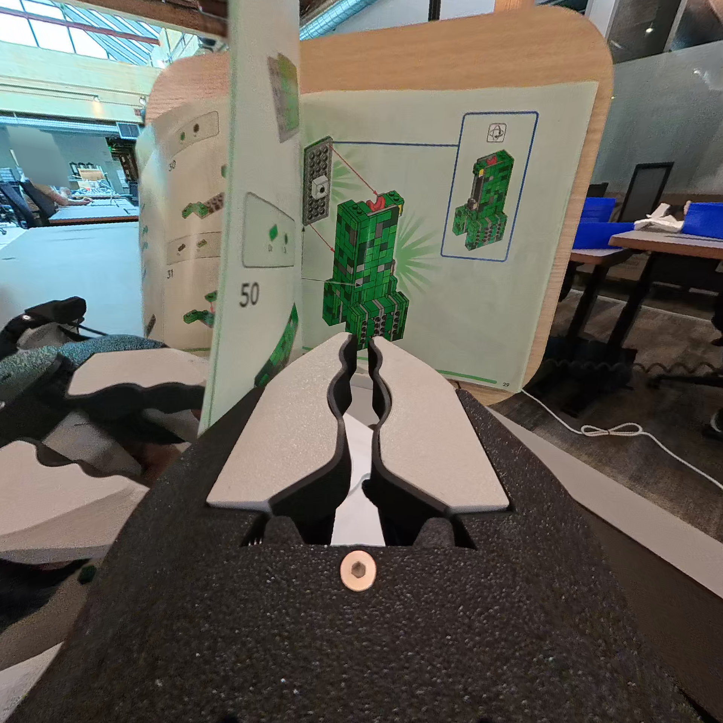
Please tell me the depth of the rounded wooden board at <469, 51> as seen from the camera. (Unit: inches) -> About 7 in.
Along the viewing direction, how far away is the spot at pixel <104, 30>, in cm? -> 432 cm.
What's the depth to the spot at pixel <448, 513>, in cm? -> That's 6 cm.
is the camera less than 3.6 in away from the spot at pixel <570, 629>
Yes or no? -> yes
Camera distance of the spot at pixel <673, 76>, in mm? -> Close to 2298 mm.
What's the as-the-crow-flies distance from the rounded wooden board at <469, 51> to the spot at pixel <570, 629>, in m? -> About 0.25 m apart.
